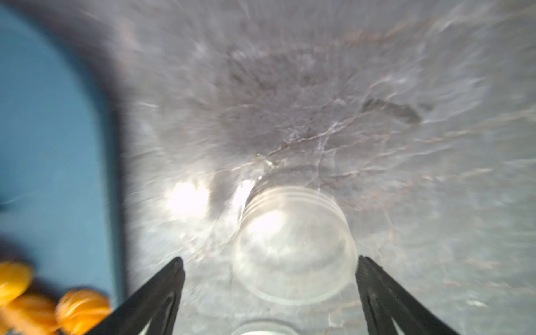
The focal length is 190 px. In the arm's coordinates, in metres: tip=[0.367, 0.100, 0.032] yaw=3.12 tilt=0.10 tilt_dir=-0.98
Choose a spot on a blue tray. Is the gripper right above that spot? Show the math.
Blue tray: pixel (58, 152)
Spot straight below the gripper: (272, 240)
Gap right in the picture ≈ -0.109 m
Gap up in the picture ≈ 0.051 m
Picture right, in the arm's axes = (cos(yaw), sin(yaw)) = (cos(3.12), sin(3.12)) = (-1.000, 0.022)
Picture up, in the arm's axes = (-sin(yaw), cos(yaw)) = (-0.022, -1.000)
Move = gap right · picture right + gap up · picture up = -0.109 · (-1.000, 0.022) + 0.051 · (-0.022, -1.000) = (0.108, -0.053) m
New position = tip + move = (0.367, 0.100) + (0.108, -0.053) = (0.475, 0.047) m
Length of the move = √(0.108² + (-0.053)²) = 0.120 m
Lined up (within 0.02 m)? 0.120 ≥ 0.02, so no
